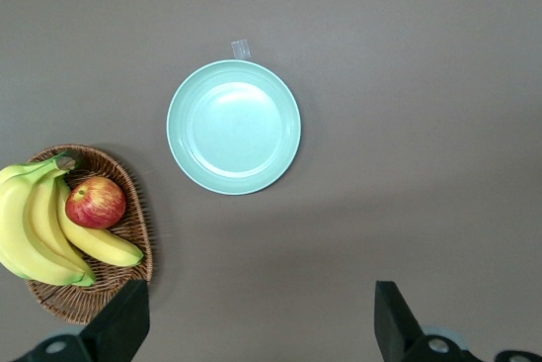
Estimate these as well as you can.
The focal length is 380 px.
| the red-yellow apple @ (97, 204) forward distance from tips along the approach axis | 35.9 centimetres. |
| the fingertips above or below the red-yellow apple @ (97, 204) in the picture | Below. |
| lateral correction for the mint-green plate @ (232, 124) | Left by 7.4 centimetres. |
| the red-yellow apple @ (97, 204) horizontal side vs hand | Left. |
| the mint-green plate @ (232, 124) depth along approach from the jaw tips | 42.2 centimetres. |
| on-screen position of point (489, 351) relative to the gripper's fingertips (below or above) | Below. |
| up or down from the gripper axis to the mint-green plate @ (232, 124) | Up. |
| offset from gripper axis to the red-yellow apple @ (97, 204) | Left by 25.4 centimetres; down by 5.3 centimetres. |
